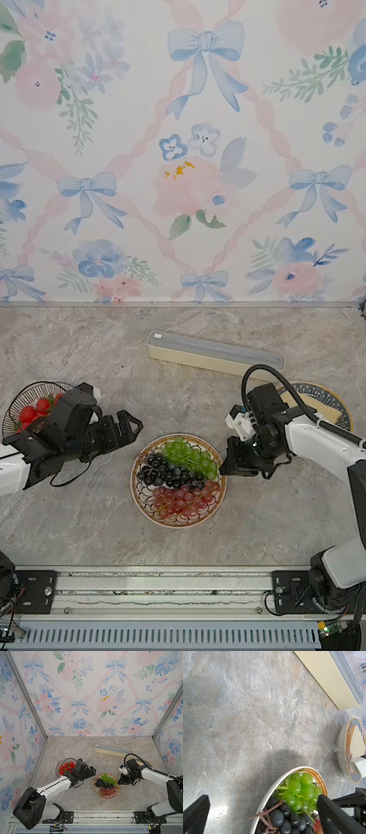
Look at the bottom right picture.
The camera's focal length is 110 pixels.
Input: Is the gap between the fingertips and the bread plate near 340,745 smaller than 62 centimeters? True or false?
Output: true
